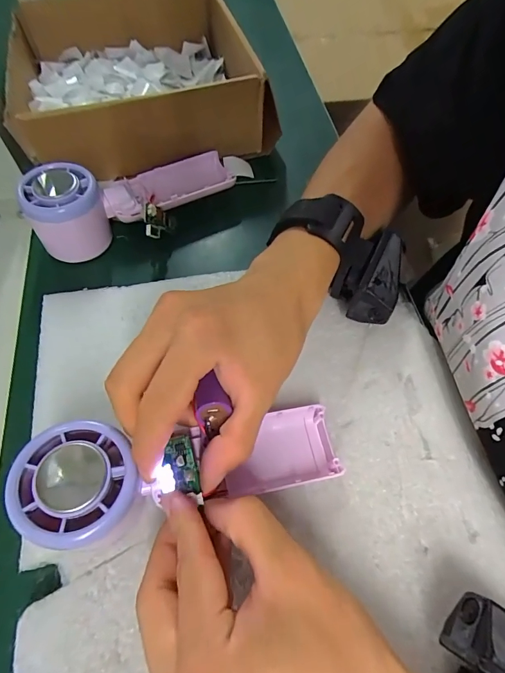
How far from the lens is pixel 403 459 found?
0.231m

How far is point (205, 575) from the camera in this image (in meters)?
0.148

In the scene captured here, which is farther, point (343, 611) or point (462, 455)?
point (462, 455)

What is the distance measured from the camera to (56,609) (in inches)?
7.60

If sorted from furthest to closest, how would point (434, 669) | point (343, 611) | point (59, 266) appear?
point (59, 266), point (434, 669), point (343, 611)

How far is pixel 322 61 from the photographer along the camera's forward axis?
645 mm

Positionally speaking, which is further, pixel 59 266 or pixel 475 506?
pixel 59 266

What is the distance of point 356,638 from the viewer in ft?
0.451

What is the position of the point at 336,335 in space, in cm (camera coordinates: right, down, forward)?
(6.0, -0.1, 27.4)

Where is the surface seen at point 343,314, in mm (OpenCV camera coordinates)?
(67, -16, 284)

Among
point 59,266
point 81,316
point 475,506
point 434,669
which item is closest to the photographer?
point 434,669

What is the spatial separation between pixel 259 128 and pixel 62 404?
11.43 inches

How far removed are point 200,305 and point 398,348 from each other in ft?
0.506

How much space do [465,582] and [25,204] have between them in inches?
14.14

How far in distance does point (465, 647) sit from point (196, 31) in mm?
609

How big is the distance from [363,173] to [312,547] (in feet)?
0.801

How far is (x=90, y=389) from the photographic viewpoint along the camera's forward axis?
0.843ft

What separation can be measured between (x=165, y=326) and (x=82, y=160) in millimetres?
244

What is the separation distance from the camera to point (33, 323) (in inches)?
10.76

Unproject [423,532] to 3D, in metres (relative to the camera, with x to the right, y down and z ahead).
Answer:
(0.094, 0.108, 0.211)

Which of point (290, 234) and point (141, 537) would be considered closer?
point (141, 537)

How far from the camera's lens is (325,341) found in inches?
10.69

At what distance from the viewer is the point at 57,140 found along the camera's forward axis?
1.028ft
